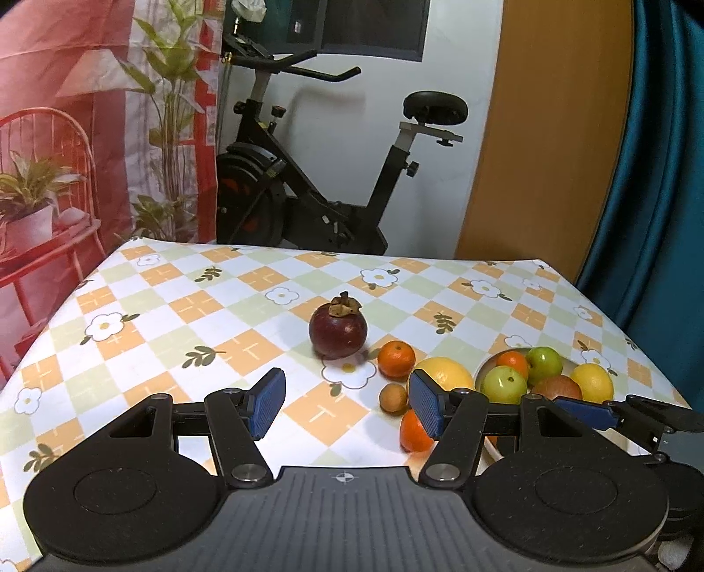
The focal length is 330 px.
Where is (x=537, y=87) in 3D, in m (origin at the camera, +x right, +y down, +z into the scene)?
(0.388, -0.423, 0.476)

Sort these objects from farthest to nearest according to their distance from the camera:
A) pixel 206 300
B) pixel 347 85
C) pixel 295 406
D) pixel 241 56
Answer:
pixel 347 85 → pixel 241 56 → pixel 206 300 → pixel 295 406

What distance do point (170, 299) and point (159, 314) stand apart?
0.03 m

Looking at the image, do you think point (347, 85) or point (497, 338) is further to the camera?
point (347, 85)

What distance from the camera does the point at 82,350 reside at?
0.910 feet

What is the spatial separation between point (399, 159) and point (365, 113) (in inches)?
14.86

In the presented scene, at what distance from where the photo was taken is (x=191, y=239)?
105.9cm

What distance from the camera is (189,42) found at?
692mm

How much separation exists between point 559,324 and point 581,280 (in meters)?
0.31

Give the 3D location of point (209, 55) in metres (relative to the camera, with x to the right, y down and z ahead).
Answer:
(-0.442, -0.791, 0.791)

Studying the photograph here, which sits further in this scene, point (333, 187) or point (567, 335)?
point (333, 187)

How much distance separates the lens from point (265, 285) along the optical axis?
435 mm

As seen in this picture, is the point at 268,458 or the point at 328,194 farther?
the point at 328,194

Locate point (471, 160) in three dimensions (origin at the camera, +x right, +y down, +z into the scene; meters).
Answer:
(0.485, -0.527, 1.120)

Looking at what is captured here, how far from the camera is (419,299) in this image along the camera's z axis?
0.45 meters

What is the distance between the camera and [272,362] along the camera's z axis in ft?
1.04

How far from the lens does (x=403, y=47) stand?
1.04 meters

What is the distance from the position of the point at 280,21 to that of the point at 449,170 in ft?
3.65

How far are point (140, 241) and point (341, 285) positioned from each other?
1.262 feet

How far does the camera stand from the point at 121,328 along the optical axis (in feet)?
1.05

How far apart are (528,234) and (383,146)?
0.77 meters

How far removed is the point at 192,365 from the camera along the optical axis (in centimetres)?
29.6

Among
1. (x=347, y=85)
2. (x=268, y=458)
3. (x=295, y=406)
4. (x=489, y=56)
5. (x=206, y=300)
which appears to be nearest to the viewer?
(x=268, y=458)
